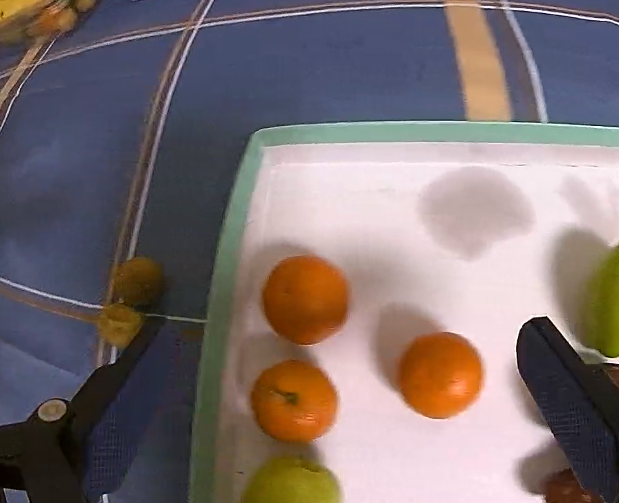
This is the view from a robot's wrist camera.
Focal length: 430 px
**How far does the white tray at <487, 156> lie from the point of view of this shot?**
About 0.201 m

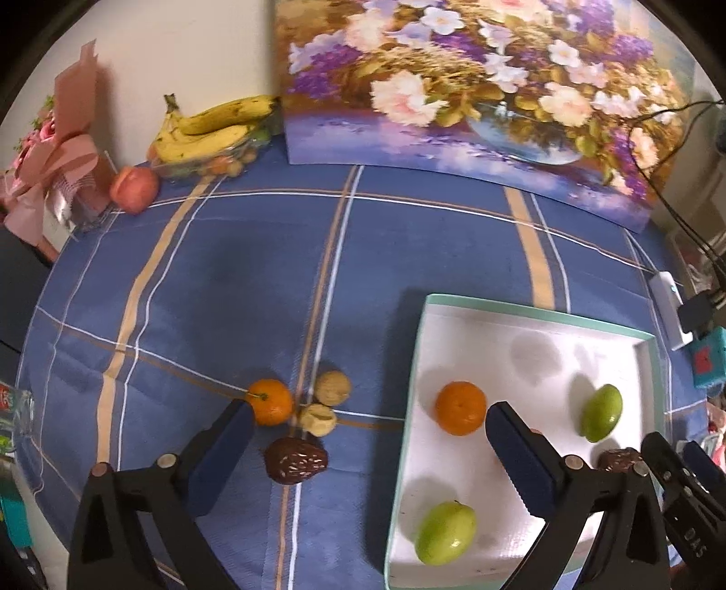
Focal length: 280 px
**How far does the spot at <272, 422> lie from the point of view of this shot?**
About 0.181 m

